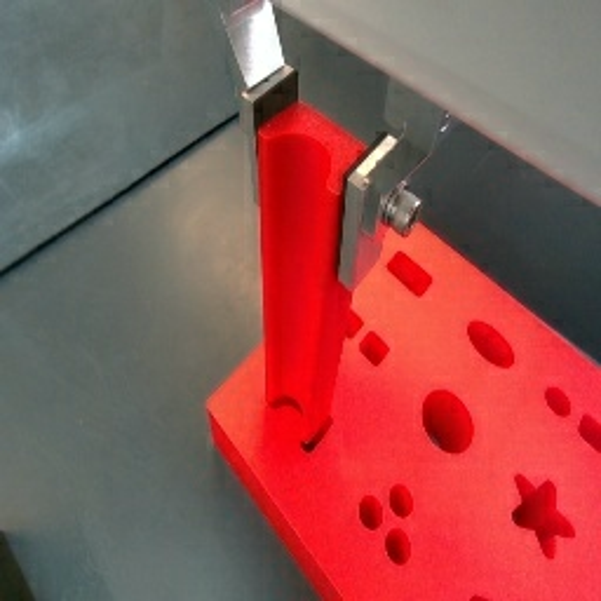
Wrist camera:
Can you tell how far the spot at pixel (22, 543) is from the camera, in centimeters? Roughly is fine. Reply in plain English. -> The camera sees the spot at pixel (22, 543) at a depth of 24 cm.
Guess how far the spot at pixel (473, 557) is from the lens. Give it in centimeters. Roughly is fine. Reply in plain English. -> The spot at pixel (473, 557) lies at roughly 21 cm from the camera.
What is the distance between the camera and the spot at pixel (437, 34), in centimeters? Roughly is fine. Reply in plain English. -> The spot at pixel (437, 34) is at a depth of 8 cm.
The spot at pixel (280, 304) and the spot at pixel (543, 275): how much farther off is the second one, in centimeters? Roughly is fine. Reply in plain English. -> In this image, the spot at pixel (543, 275) is behind the spot at pixel (280, 304) by roughly 17 cm.
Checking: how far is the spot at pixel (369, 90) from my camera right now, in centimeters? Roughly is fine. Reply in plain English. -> From the viewpoint of this photo, the spot at pixel (369, 90) is 48 cm away.
